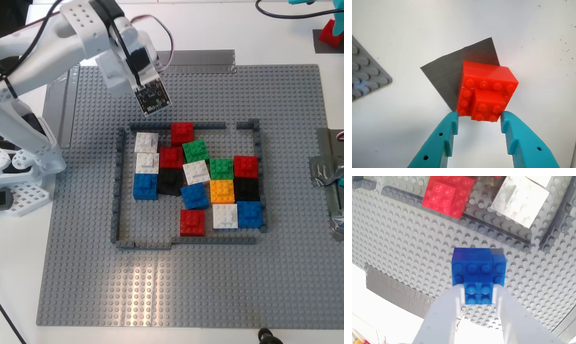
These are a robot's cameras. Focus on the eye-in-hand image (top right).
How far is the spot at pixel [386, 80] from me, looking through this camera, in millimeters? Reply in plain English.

Looking through the camera, the spot at pixel [386, 80] is about 77 mm away.

